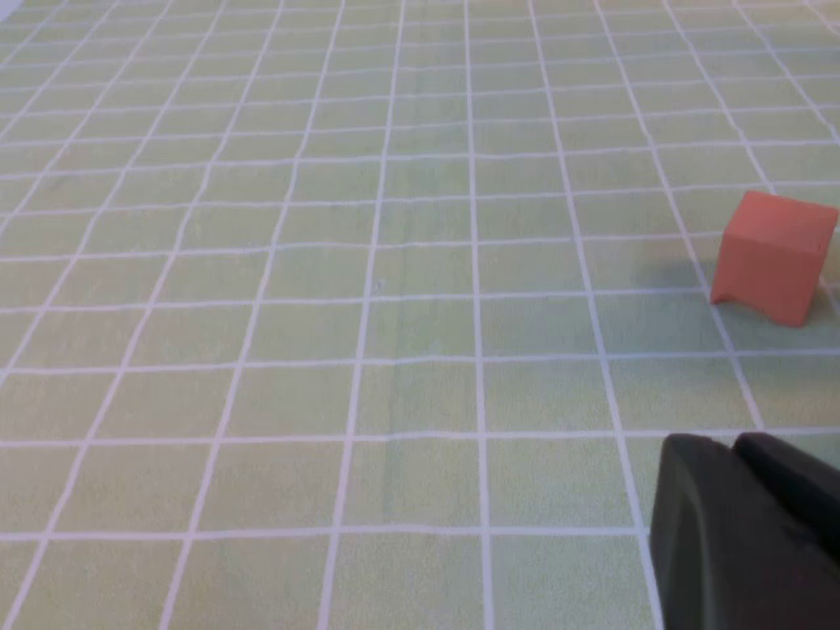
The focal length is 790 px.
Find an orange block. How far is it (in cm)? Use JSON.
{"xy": [777, 236], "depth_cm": 31.0}
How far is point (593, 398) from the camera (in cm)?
30.3
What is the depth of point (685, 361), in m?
0.31
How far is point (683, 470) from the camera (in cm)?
9.7
